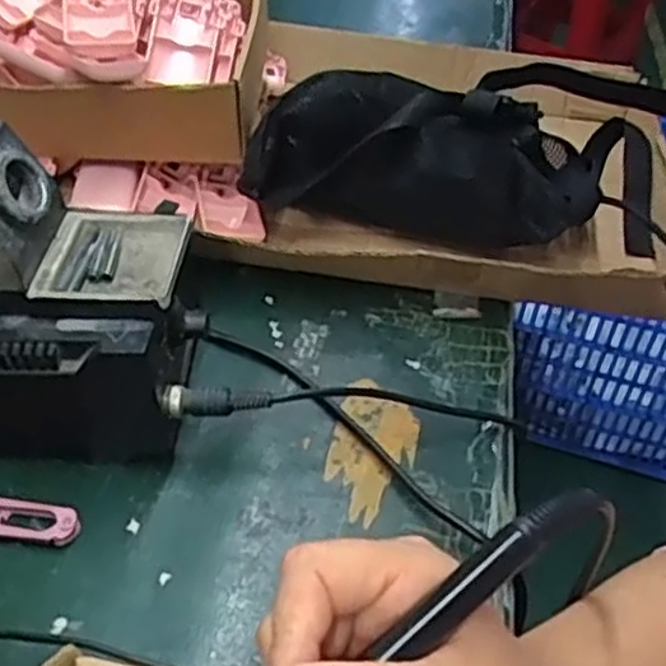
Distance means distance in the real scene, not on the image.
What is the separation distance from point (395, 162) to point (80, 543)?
30.8 centimetres

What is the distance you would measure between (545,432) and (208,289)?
0.952 meters

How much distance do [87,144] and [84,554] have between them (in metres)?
0.303

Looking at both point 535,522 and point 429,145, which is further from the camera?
point 429,145

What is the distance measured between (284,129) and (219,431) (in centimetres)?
21.5

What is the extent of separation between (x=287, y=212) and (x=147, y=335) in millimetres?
237

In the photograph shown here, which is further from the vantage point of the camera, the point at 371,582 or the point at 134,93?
the point at 134,93

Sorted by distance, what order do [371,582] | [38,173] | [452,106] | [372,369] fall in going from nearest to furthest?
[371,582] < [38,173] < [372,369] < [452,106]

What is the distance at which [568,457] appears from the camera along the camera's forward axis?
1.410 meters

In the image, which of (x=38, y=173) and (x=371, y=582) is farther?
(x=38, y=173)

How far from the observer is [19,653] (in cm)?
39.2

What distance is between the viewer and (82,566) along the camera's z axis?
0.445m

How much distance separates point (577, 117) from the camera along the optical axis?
0.764 meters

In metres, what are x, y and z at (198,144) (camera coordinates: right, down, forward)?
(-0.097, -0.136, 0.606)

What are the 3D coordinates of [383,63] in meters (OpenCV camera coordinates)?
(0.048, -0.255, 0.781)

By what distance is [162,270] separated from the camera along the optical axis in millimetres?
454

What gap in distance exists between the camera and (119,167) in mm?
629

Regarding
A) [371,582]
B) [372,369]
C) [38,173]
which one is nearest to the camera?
[371,582]

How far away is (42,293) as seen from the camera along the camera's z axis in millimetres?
430

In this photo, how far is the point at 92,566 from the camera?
0.446 meters

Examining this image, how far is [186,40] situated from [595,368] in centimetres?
90.2

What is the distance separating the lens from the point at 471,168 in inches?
23.14

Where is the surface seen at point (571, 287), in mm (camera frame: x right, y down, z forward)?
(161, -31, 566)
